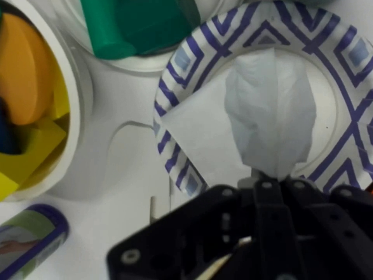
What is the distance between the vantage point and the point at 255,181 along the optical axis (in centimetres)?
13.0

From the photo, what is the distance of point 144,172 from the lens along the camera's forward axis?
247 millimetres

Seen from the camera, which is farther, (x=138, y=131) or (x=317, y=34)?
(x=138, y=131)

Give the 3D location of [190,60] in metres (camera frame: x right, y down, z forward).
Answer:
(0.003, -0.048, 0.175)

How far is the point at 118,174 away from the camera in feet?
0.838

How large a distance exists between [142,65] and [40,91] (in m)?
0.066

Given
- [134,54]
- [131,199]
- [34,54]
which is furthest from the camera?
[131,199]

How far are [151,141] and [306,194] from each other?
14.6 centimetres

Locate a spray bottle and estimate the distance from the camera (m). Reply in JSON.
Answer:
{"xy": [33, 237], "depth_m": 0.255}

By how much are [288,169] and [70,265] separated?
0.866 ft

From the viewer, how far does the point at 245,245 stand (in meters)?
0.092

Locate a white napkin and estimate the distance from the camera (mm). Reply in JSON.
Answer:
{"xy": [273, 117], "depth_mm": 139}

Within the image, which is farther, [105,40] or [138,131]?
[138,131]

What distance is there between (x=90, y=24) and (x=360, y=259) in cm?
18.2

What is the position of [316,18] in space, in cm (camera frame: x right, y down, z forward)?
(7.3, -6.8, 15.3)

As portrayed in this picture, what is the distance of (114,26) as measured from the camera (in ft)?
0.581

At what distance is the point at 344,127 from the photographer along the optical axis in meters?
0.182

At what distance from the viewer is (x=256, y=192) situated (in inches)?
4.69

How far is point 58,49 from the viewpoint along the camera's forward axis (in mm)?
171
